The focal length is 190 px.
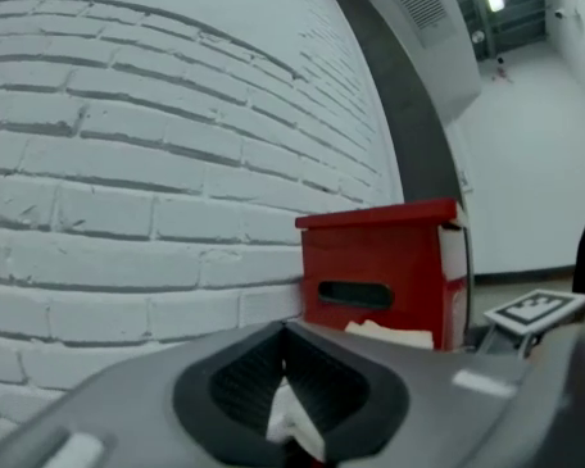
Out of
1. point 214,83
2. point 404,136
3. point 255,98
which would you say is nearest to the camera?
point 214,83

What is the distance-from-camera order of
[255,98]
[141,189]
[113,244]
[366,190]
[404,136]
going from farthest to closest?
1. [404,136]
2. [366,190]
3. [255,98]
4. [141,189]
5. [113,244]

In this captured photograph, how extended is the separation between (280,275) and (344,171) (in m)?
0.323

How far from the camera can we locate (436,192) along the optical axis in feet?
1.857

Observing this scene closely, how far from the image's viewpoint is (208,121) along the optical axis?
25.6 cm

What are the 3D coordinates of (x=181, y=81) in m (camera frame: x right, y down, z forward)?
(-0.171, -0.244, 0.227)

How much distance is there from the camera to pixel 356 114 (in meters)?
0.590

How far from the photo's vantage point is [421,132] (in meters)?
0.596

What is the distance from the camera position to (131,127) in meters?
0.182

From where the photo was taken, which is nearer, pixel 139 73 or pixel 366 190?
pixel 139 73

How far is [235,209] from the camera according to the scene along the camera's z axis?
276 millimetres

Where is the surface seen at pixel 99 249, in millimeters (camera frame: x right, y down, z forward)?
(-213, 19, 156)

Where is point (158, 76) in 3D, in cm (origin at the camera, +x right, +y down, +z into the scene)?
(-20.0, -24.3, 20.2)

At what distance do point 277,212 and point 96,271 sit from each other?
271 millimetres

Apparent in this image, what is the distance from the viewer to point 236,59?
0.977 ft

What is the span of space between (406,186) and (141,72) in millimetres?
791

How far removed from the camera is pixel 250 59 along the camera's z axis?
32.2cm

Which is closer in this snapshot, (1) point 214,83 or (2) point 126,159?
(2) point 126,159

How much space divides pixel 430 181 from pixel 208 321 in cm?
74.2

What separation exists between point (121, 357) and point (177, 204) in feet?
0.668

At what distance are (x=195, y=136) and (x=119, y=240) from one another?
176 mm

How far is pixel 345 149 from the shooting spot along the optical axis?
0.503m

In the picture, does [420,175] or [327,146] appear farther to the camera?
[420,175]
